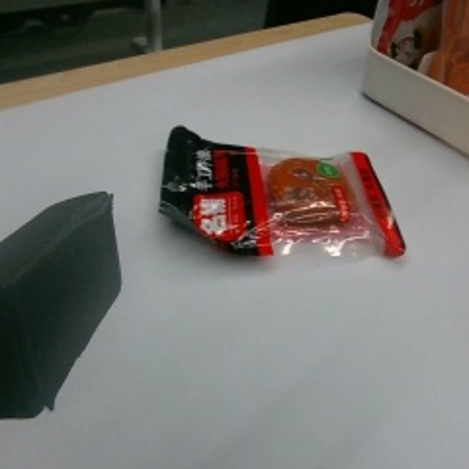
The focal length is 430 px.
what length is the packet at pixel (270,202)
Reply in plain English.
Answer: Best guess, 15.5cm.
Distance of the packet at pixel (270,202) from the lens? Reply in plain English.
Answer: Somewhere near 27.6cm.
